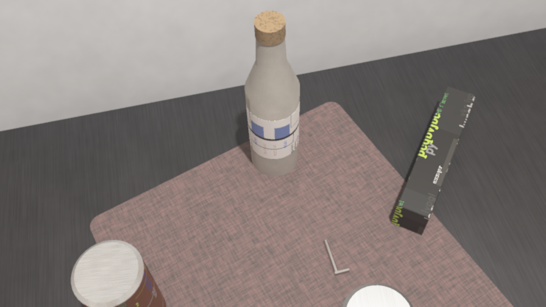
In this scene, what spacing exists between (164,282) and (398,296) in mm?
271

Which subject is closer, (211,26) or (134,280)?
(134,280)

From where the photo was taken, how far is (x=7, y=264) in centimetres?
64.0

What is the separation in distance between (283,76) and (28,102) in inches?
17.55

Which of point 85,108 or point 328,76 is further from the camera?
point 85,108

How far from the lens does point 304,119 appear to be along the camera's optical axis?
74.5cm

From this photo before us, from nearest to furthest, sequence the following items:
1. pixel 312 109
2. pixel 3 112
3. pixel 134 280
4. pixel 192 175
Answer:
pixel 134 280 → pixel 192 175 → pixel 312 109 → pixel 3 112

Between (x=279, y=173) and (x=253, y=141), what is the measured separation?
0.064 meters

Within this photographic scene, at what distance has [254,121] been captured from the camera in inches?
24.20

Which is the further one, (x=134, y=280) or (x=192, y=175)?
(x=192, y=175)

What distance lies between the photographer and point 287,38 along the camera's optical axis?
32.55 inches

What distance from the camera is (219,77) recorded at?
33.89 inches

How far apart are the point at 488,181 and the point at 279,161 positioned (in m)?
0.262

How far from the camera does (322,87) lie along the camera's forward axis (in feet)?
2.554

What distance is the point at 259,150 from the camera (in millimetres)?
658

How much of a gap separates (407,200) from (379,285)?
0.159 m

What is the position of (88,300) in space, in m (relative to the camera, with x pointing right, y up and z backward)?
(-0.162, -0.130, -0.486)

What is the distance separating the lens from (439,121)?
0.682 meters

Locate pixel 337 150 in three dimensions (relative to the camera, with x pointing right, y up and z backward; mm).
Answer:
(84, 4, -716)

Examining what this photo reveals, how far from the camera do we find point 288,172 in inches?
27.47

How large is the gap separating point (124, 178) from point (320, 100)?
284 millimetres

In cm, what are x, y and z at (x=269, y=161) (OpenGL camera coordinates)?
(-0.5, -1.0, -66.9)

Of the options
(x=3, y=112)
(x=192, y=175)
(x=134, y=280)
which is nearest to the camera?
(x=134, y=280)
